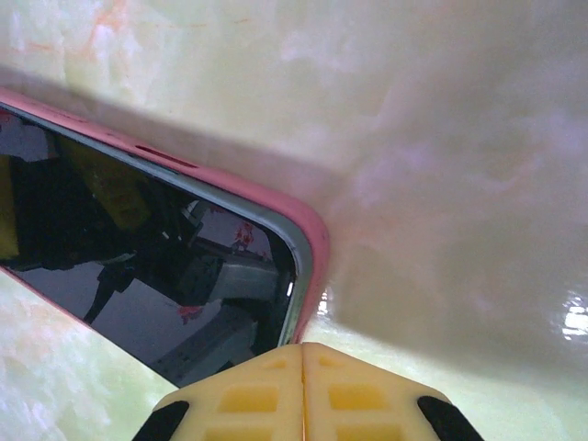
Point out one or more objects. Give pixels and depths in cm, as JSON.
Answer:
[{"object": "phone", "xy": [156, 266], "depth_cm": 10.9}, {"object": "pink case", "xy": [317, 248], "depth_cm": 9.4}]

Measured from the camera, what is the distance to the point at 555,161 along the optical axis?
2.84 inches

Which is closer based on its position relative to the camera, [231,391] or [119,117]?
[231,391]

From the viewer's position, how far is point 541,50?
68 millimetres

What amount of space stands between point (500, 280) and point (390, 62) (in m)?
0.056

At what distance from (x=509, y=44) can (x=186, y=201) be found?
0.082 m

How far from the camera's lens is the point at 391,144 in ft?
0.275

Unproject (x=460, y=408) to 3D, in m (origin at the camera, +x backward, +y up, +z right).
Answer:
(-0.097, -0.051, 0.045)

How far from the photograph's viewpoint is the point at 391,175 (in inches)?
3.38

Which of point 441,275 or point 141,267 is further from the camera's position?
point 141,267

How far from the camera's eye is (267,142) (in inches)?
3.79

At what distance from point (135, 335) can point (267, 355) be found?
0.062 m

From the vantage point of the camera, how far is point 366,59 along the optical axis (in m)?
0.081

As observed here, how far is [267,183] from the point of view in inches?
3.93

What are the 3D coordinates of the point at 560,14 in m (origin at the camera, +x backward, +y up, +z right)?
(-0.065, 0.038, 0.049)

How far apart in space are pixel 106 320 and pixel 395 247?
10.3 cm

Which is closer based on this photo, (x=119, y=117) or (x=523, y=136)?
(x=523, y=136)

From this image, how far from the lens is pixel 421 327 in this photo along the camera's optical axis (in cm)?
9.4
